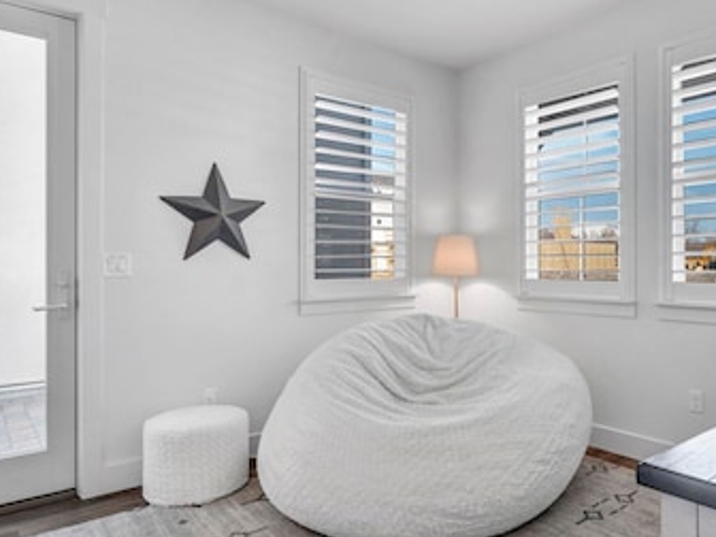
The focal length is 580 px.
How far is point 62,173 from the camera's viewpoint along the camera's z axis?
10.2 ft

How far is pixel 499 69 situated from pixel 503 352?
2157 mm

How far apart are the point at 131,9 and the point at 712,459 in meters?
3.32

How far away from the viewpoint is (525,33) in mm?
3727

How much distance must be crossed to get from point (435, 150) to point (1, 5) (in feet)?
8.73

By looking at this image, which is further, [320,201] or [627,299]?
[320,201]

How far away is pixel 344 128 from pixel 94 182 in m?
1.55

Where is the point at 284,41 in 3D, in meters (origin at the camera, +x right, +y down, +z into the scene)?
(-0.42, -1.39, 3.69)

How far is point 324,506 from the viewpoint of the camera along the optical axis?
7.87ft

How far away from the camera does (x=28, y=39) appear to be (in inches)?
120

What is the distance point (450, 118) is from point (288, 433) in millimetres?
2832

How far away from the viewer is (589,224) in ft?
11.5

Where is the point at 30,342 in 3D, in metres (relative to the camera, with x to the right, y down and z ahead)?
(-1.52, 0.35, 3.07)

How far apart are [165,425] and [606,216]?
2.67m

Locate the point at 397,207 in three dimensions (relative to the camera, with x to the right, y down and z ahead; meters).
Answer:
(0.31, -0.44, 4.23)

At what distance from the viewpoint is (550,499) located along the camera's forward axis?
243cm

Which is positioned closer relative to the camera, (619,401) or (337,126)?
(619,401)

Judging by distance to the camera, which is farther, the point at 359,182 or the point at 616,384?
the point at 359,182

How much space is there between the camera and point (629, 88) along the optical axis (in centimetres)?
322

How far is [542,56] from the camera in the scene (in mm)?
3804

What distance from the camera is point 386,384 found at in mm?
3021
